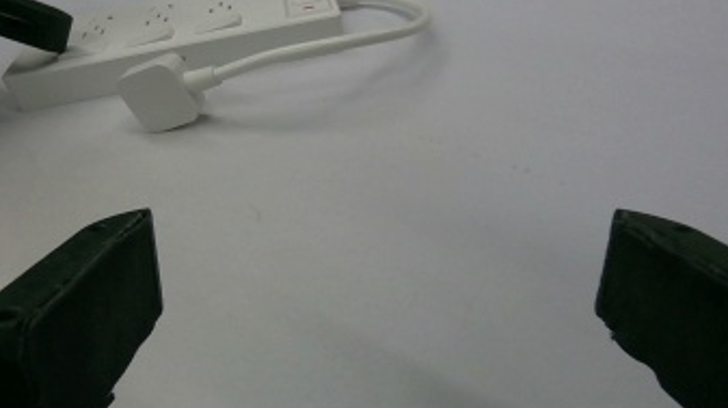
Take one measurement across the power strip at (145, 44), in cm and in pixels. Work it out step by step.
Actual size ≈ 20.9 cm
Edge pixels: (4, 74), (336, 4)
Apparent size = √((336 - 4)² + (74 - 4)²) = 339 px
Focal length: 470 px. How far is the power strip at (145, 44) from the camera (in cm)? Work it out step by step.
Distance = focal length × actual size / apparent size = 470 × 20.9 / 339 = 29.0 cm
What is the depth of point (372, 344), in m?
0.153
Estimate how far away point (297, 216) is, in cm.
19.9
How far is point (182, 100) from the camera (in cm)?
24.5
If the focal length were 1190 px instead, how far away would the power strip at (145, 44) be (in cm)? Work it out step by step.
Distance = focal length × actual size / apparent size = 1190 × 20.9 / 339 = 73.4 cm
